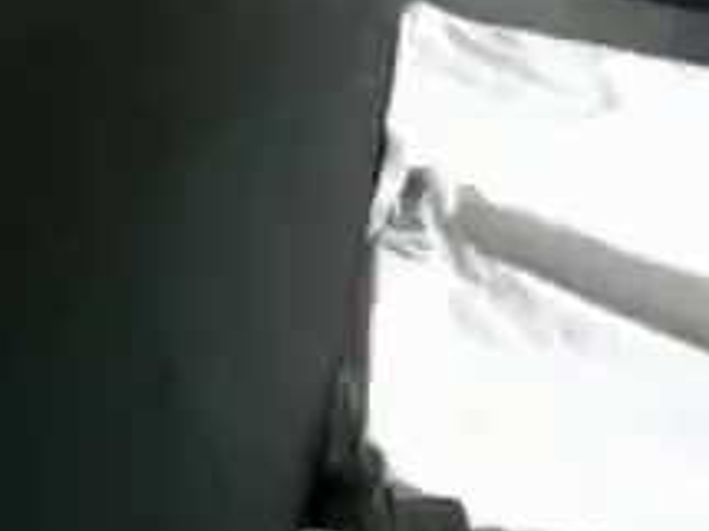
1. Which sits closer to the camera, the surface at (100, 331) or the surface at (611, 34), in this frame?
surface at (100, 331)
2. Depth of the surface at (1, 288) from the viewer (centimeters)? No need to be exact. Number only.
29
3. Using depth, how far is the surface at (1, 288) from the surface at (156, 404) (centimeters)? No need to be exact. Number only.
6
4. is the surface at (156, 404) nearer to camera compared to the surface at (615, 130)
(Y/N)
Y
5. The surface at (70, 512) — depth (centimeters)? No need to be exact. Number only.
23
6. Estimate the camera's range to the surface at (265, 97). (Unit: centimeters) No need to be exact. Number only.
42
